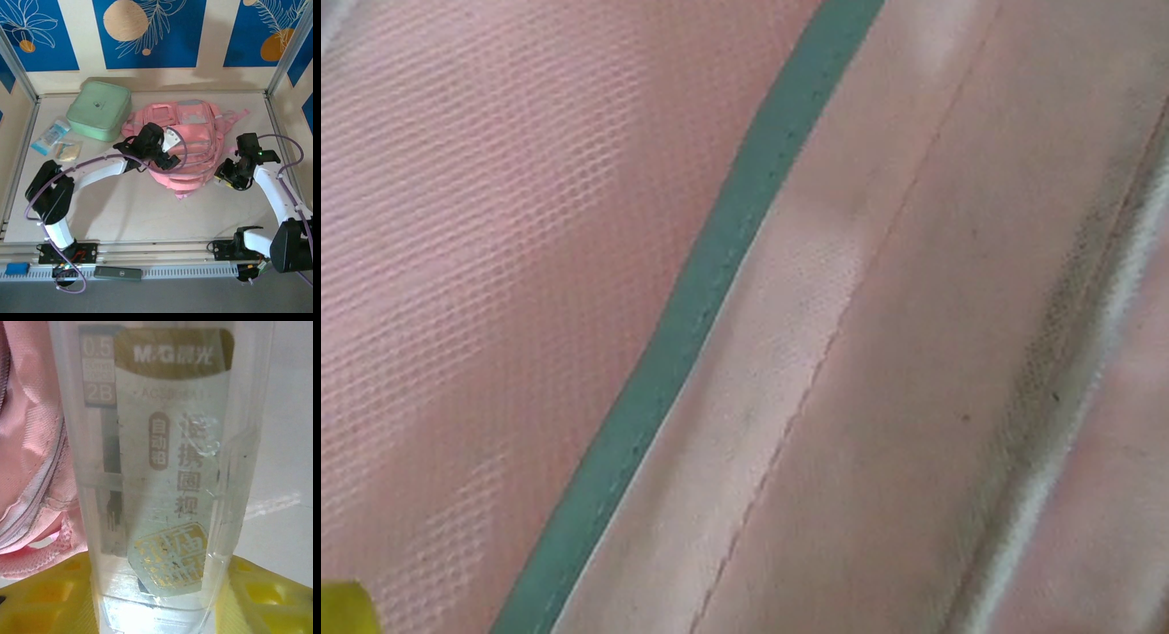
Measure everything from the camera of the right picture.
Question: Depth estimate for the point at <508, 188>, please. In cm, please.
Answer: Estimated at 15.7 cm.

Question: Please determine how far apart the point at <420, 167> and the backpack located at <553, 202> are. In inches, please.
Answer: Approximately 1.0 in.

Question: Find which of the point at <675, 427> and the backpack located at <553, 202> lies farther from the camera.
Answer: The farther one is the backpack located at <553, 202>.

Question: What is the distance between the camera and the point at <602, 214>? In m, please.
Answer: Roughly 0.153 m.

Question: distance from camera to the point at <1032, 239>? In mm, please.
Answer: Somewhere near 130 mm.

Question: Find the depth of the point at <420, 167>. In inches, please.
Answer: It's 6.3 in away.

